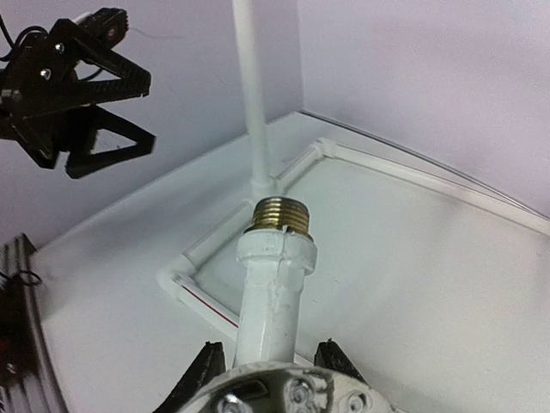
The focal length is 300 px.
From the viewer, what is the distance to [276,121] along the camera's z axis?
71.4cm

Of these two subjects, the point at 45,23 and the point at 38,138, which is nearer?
the point at 38,138

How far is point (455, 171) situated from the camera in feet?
1.723

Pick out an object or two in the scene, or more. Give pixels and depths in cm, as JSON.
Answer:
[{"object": "white faucet", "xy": [271, 292], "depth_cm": 8.4}]

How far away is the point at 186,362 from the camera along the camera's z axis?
283 millimetres

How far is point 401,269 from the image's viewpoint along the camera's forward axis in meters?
0.350

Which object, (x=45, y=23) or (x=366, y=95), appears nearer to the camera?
(x=45, y=23)

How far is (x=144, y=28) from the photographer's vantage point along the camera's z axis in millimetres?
427

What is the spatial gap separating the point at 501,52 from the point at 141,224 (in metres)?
0.685

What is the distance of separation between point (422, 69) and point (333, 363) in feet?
1.928

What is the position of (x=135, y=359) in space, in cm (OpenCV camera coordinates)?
(-15.3, 17.4, 28.5)

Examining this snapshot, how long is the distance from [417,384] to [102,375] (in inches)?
13.55

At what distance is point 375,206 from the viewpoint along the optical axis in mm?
447

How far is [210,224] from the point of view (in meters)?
0.450

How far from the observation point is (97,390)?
0.829 ft

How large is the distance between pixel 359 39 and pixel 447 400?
0.649 m

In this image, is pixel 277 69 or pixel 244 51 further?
pixel 277 69

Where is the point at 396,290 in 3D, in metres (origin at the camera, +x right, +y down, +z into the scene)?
(0.156, 0.101, 0.328)
